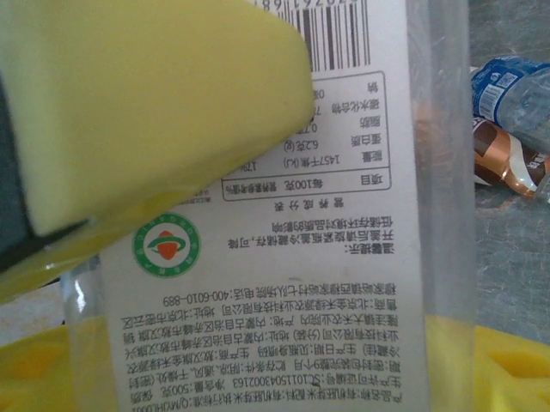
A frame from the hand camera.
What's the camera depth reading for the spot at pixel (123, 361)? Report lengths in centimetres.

5.9 cm

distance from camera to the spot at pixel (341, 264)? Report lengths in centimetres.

5.8 cm

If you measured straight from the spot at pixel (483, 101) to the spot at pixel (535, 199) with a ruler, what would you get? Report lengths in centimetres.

9.7 cm

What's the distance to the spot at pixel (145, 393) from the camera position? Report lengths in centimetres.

5.9 cm

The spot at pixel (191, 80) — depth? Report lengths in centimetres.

4.2 cm

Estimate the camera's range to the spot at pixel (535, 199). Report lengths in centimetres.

28.6 cm

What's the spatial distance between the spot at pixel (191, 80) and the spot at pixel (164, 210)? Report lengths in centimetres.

2.3 cm

